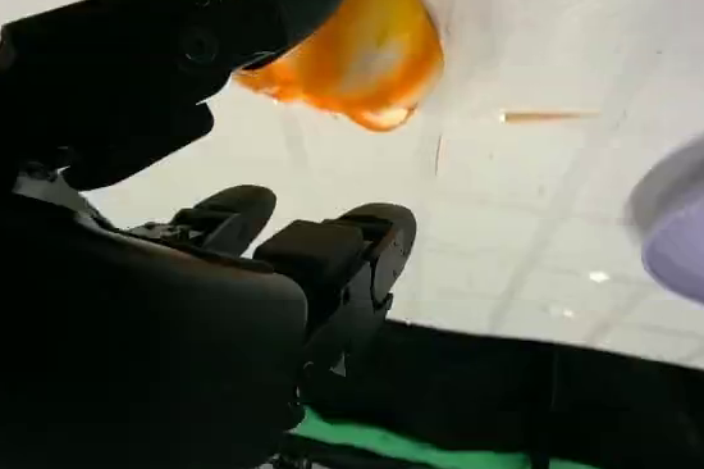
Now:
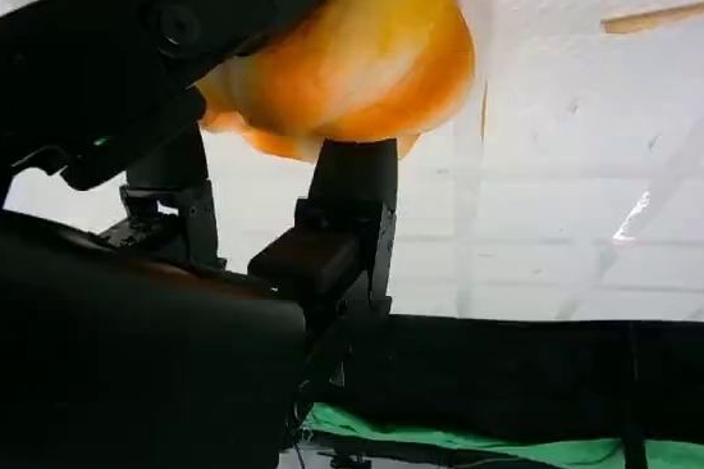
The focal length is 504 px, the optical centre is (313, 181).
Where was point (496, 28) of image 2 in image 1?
[447, 104]
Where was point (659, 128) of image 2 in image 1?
[542, 179]
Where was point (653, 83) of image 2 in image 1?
[535, 150]
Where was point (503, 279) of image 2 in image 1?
[446, 286]
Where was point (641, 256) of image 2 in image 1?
[543, 277]
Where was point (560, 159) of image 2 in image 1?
[484, 191]
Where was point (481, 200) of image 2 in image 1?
[434, 215]
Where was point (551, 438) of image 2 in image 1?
[474, 447]
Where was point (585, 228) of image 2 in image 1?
[503, 247]
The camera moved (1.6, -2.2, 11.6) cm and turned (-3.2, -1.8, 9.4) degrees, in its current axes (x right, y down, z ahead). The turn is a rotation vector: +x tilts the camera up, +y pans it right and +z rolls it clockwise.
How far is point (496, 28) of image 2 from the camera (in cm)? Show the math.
In image 1: (447, 104)
Lens distortion: small
Without the rotation = (447, 104) rotated by (3.2, 1.8, -9.4) degrees = (449, 52)
Parallax in x = 449 − 496 = -47 px
Pixels from centre = 449 − 313 = 136 px
Depth = (focal length × move right − pixels from centre × move ahead) / parallax = (504 × 1.6 − 136 × 11.6) / (-47) = (806.4 − 1577.6) / (-47) = -771.2 / (-47) = 16.4 cm
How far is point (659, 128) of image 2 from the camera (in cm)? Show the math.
In image 1: (542, 179)
Lens distortion: small
Without the rotation = (542, 179) rotated by (3.2, 1.8, -9.4) degrees = (556, 111)
Parallax in x = 556 − 659 = -103 px
Pixels from centre = 556 − 313 = 243 px
Depth = (focal length × move right − pixels from centre × move ahead) / parallax = (504 × 1.6 − 243 × 11.6) / (-103) = (806.4 − 2818.8) / (-103) = -2012.4 / (-103) = 19.5 cm
